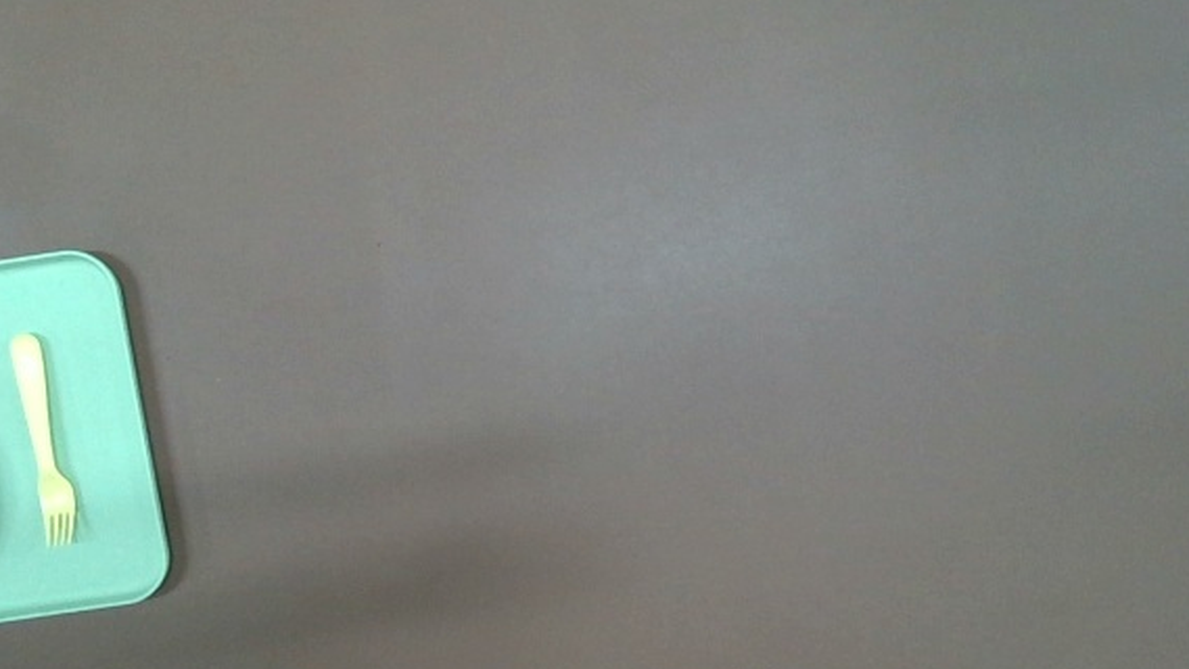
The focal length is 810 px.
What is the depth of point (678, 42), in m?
0.585
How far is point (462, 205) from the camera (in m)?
0.593
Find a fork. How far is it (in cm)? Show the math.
Location: (30, 364)
Endpoints: (25, 336), (66, 545)
Size in the image = √((66 − 25)² + (545 − 336)²) = 213 px
True size ≈ 15.9 cm
Distance from the camera = focal length × true size / size in the image = 810 × 15.9 / 213 = 60.5 cm
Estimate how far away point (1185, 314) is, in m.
0.599
